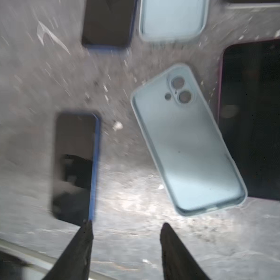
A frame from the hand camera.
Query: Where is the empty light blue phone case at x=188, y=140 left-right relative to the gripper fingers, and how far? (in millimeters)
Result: 74 mm to the right, roughly.
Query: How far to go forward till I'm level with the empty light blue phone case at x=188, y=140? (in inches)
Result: About 3.9 in along the axis.
